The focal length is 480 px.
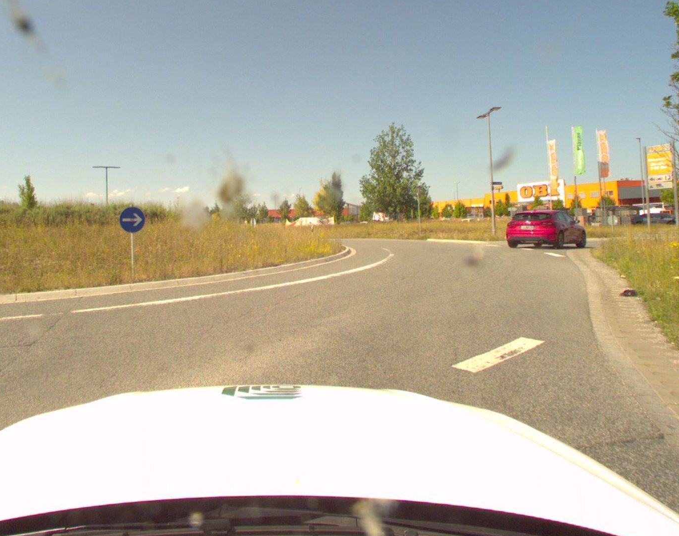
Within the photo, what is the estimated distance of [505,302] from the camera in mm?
7955

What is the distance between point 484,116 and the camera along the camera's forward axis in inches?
1124

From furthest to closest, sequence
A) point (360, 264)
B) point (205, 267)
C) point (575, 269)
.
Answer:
point (360, 264)
point (575, 269)
point (205, 267)

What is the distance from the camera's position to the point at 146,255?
1209 cm

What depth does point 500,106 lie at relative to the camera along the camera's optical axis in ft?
86.2

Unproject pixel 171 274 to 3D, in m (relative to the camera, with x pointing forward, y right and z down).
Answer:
(10.37, -3.74, 0.17)

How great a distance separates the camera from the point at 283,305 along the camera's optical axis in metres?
7.70

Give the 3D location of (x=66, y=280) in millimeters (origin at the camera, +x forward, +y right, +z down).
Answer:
(8890, -5404, 283)

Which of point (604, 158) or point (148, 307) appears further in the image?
point (604, 158)

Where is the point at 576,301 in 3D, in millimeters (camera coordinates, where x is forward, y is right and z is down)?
(8014, 3391, 424)

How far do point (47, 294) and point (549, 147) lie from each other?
46.9 metres

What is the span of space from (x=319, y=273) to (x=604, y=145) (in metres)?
46.3

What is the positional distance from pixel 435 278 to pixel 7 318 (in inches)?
310

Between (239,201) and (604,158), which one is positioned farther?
(239,201)

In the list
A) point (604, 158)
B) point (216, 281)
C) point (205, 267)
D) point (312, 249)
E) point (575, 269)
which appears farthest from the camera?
point (604, 158)

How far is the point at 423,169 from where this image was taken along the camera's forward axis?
51.6 metres

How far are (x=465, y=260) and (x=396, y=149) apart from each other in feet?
123

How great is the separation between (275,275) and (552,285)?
212 inches

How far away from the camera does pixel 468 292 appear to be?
885 centimetres

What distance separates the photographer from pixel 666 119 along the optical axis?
37.7ft

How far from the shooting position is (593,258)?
15.2m

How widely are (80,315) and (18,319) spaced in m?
0.83
